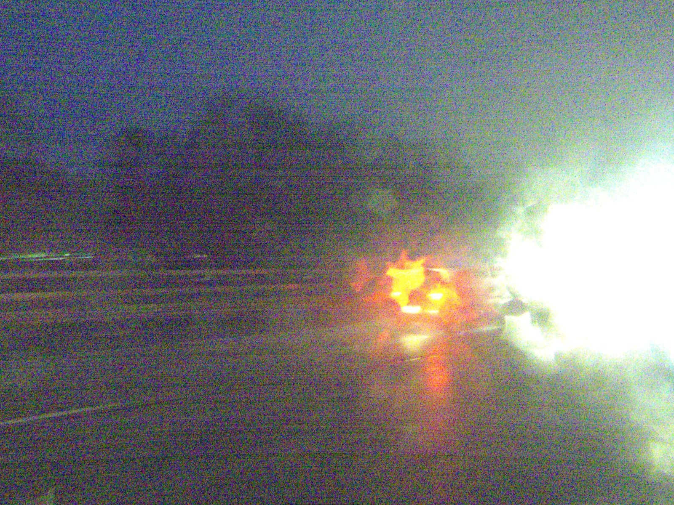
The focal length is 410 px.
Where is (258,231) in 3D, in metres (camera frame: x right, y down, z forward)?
(-7.98, -2.09, 41.97)

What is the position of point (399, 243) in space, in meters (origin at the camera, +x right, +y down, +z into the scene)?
(6.94, -0.95, 45.91)

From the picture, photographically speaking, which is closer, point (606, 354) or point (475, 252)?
point (606, 354)

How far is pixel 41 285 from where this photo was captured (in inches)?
393

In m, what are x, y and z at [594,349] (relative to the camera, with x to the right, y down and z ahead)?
(4.16, 1.52, 6.82)

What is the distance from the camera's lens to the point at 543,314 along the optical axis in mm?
11694

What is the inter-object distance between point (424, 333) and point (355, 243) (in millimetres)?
37236

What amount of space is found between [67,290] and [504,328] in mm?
9466

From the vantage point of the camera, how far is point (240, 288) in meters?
10.6

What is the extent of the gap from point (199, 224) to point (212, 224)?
229 centimetres

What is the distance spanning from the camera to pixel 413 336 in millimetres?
8347

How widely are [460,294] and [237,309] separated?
5407 mm

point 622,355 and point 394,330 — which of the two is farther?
point 394,330

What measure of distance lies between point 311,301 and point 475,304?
174 inches

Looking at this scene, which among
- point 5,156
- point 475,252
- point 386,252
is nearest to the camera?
point 5,156

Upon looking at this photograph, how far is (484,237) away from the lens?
181 ft

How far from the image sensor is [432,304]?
341 inches

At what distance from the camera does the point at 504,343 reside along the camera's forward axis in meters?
7.46

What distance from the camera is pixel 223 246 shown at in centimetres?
4394

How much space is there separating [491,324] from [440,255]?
129 ft

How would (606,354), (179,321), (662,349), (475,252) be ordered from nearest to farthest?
1. (606,354)
2. (662,349)
3. (179,321)
4. (475,252)

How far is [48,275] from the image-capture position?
9757 millimetres

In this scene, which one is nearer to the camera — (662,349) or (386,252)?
(662,349)
